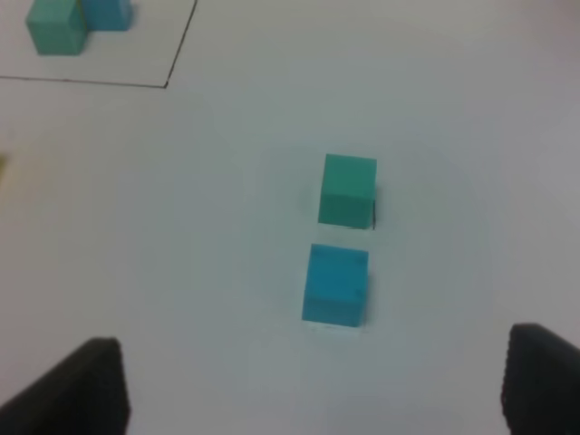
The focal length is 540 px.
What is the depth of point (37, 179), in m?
0.451
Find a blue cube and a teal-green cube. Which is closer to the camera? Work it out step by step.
Blue cube: pixel (335, 284), depth: about 36.2 cm
Teal-green cube: pixel (349, 189), depth: about 39.9 cm
Depths: 36.2 < 39.9
Closer to the camera: blue cube
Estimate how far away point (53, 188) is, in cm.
44.6
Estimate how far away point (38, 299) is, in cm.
38.5
